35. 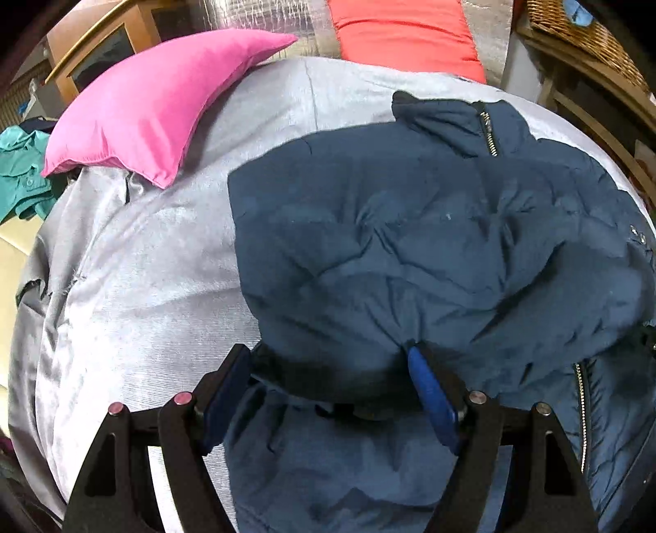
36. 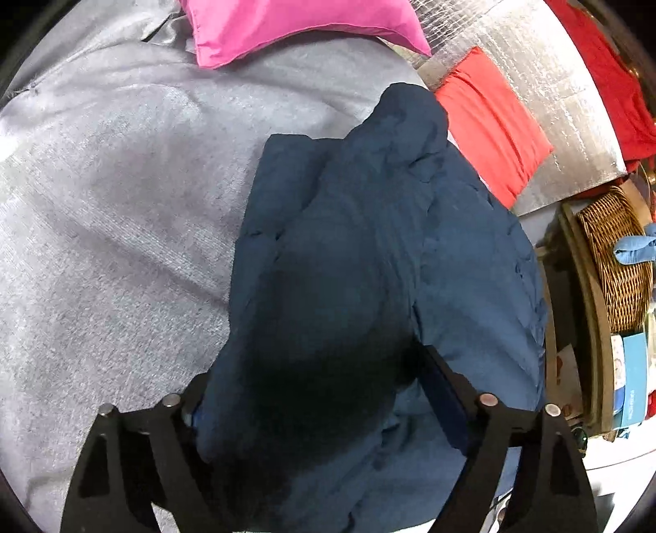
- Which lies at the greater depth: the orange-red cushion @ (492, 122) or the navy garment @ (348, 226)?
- The orange-red cushion is the more distant one.
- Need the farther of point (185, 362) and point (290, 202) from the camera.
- It would be point (290, 202).
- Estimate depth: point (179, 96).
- Maybe 12.1 centimetres.
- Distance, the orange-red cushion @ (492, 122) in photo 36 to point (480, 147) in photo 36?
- I get 9.6 centimetres.
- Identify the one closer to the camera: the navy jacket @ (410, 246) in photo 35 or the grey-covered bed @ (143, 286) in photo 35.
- The navy jacket sits closer.
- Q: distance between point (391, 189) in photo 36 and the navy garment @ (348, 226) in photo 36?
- They're about 4.3 centimetres apart.
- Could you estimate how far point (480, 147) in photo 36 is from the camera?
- Its depth is about 47.1 centimetres.
